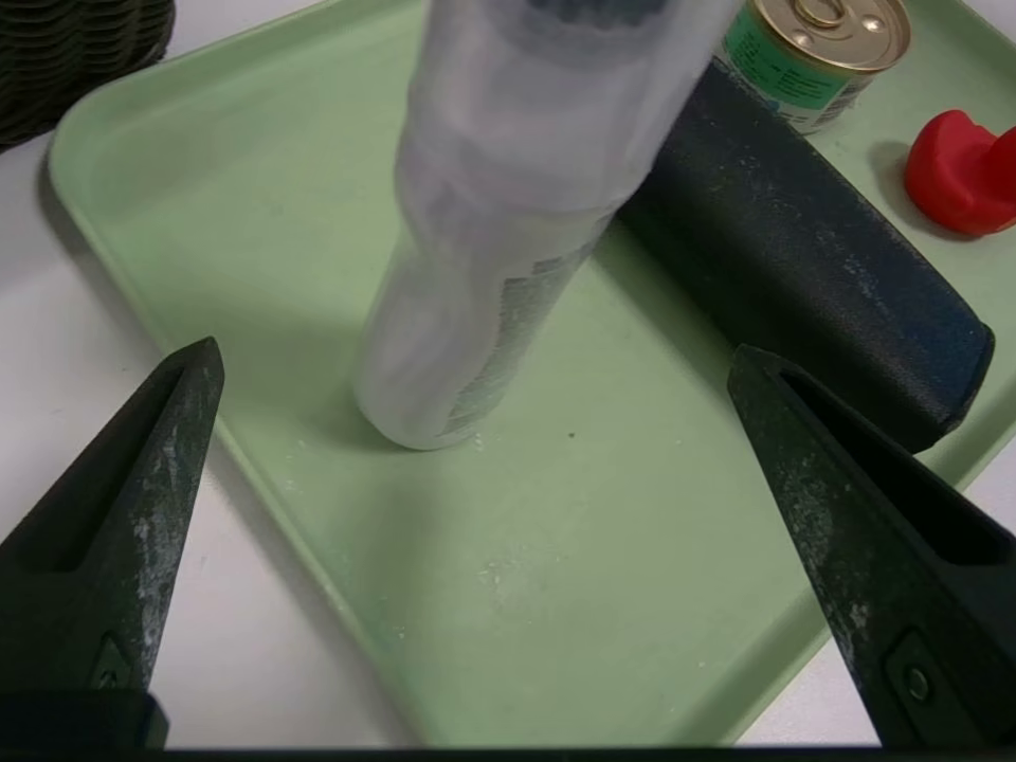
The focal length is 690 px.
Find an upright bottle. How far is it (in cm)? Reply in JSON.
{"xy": [485, 266], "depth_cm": 11.4}
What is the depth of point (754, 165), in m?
0.22
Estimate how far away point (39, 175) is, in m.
0.22
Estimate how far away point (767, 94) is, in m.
0.26
